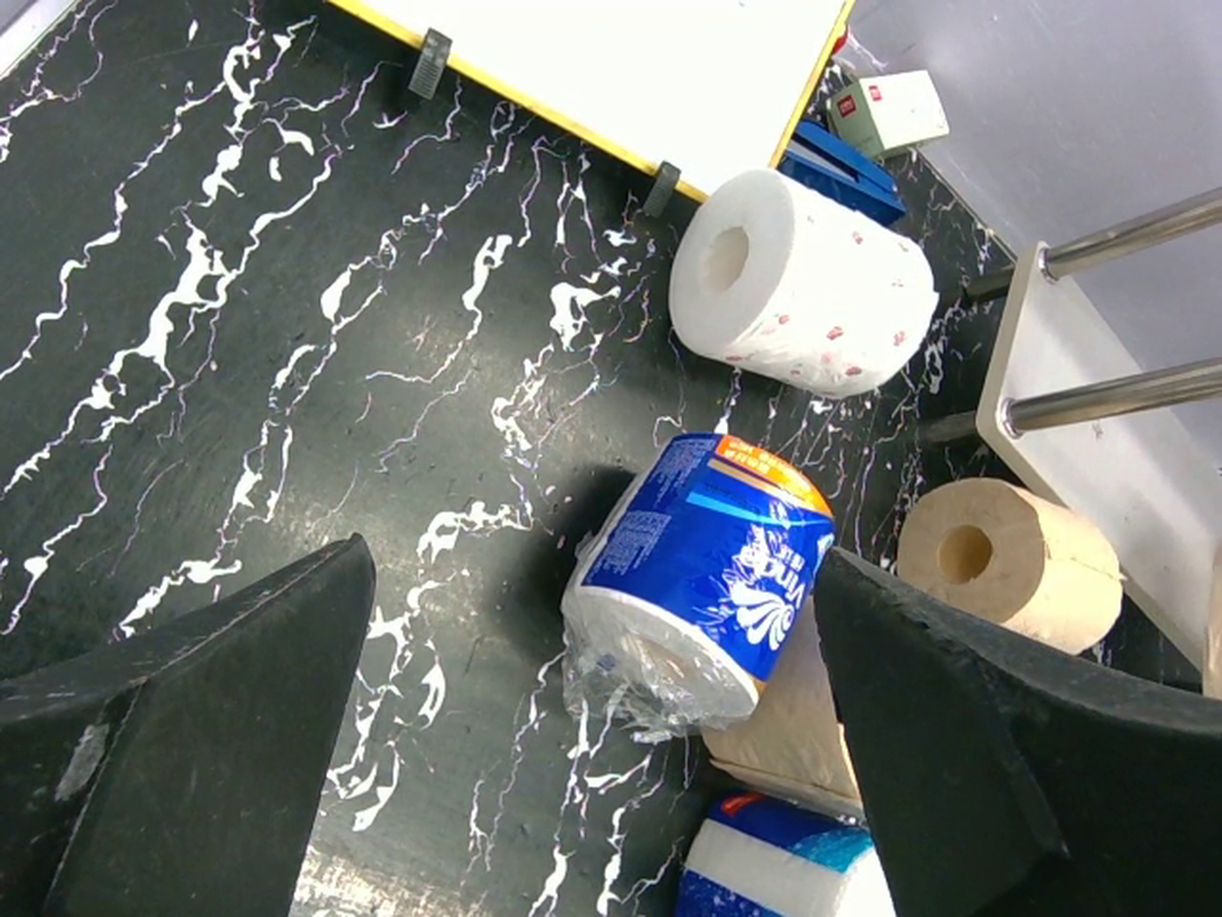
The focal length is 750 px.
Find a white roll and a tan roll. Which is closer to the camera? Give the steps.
White roll: pixel (795, 291), depth ≈ 38.9 cm
Tan roll: pixel (990, 549), depth ≈ 49.6 cm
Compare the depths: 38.9 < 49.6
Closer: white roll
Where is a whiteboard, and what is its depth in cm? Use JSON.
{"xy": [694, 85], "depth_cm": 42.8}
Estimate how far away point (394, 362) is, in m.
0.37
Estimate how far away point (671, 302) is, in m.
0.46
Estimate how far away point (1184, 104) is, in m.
0.56
